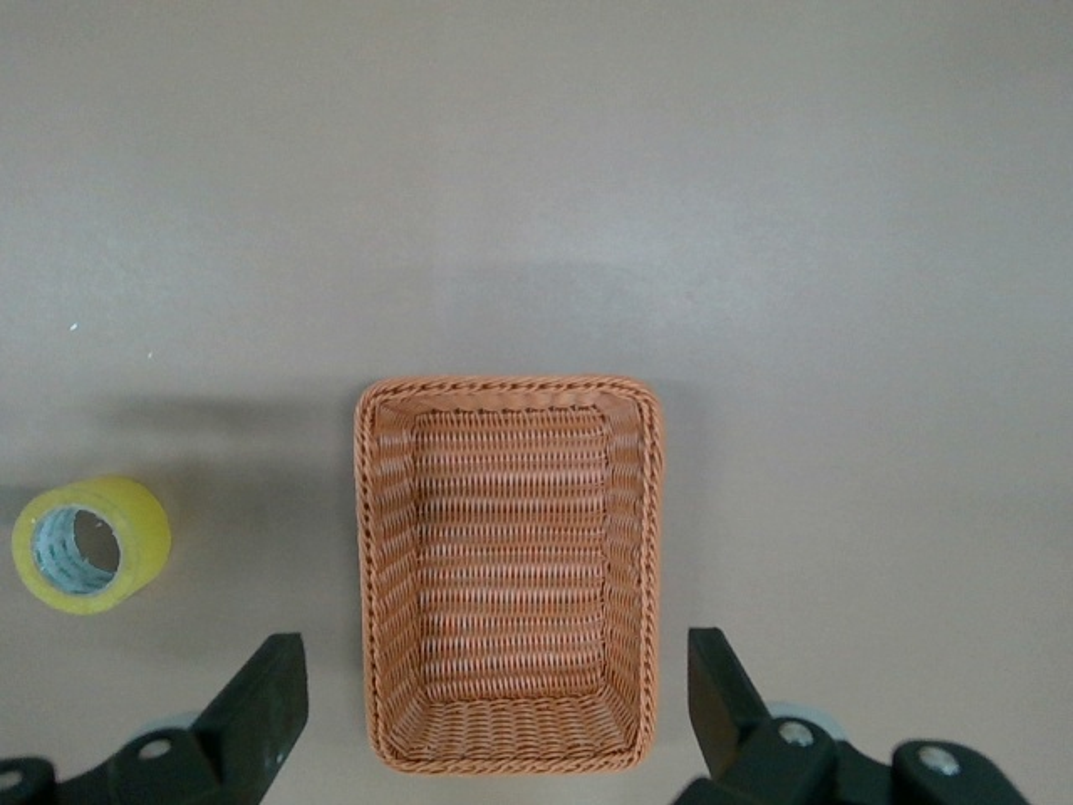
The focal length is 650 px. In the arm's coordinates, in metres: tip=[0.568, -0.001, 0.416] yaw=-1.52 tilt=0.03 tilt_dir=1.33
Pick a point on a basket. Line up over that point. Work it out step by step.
Basket: pixel (508, 490)
Where the gripper would land: (536, 424)
Offset right in the picture ≈ -0.025 m
Offset up in the picture ≈ -0.059 m
Picture right, in the arm's axes = (cos(yaw), sin(yaw)) = (cos(-1.52), sin(-1.52)) = (0.051, -0.999)
Picture up, in the arm's axes = (-sin(yaw), cos(yaw)) = (0.999, 0.051)
Move = offset right × picture right + offset up × picture up = -0.025 × (0.051, -0.999) + (-0.059) × (0.999, 0.051) = (-0.060, 0.022) m
Goal = tip + move = (0.568, -0.001) + (-0.060, 0.022) = (0.508, 0.021) m
Distance to move = √((-0.060)² + 0.022²) = 0.064 m
Lined up before the move (within 0.02 m)? 0.064 ≥ 0.02, so no
